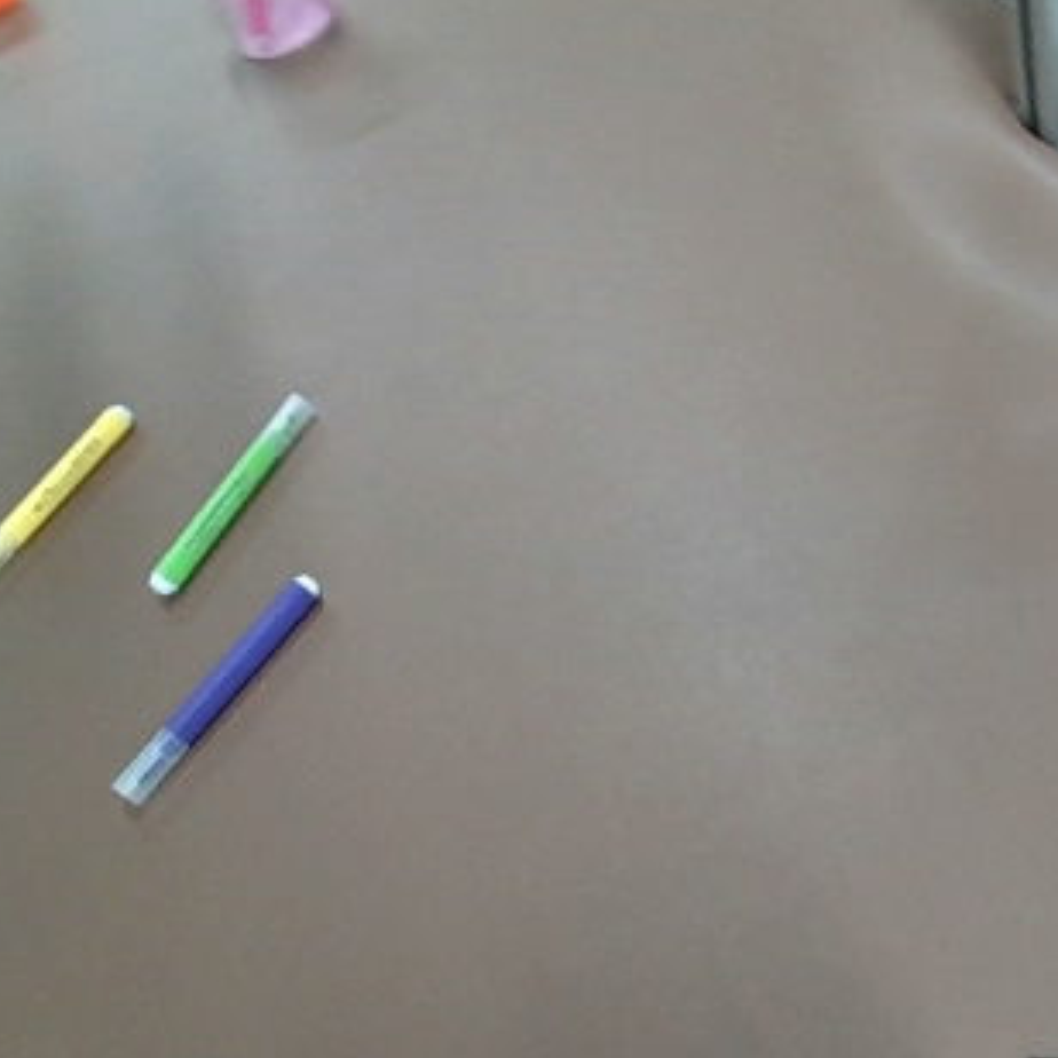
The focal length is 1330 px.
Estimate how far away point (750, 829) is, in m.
0.521
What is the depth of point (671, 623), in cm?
58.9
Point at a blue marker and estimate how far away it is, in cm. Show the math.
Pixel: (276, 626)
Opposite edges: (123, 799), (313, 581)
Apparent size = √((313 − 123)² + (799 − 581)²) = 289 px
Actual size ≈ 13.1 cm
Distance = focal length × actual size ÷ apparent size = 1330 × 13.1 ÷ 289 = 60.3 cm
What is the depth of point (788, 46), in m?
0.822
